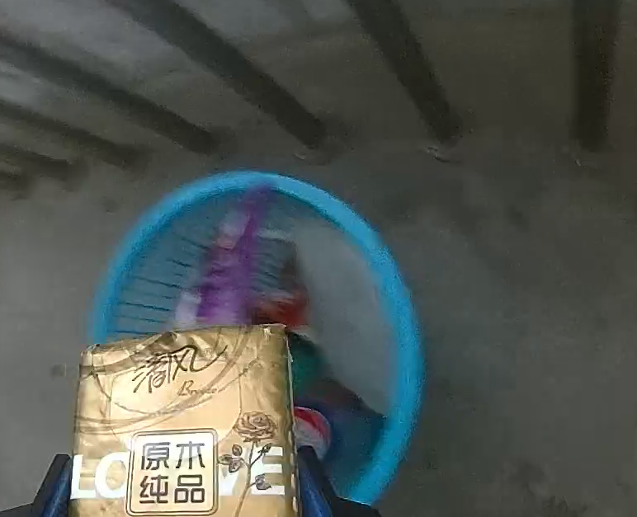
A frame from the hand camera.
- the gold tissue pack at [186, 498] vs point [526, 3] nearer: gold tissue pack at [186, 498]
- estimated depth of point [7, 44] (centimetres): 36
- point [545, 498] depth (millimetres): 380
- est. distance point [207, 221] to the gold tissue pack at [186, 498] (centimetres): 28
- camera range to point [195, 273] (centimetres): 37
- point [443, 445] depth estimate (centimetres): 43
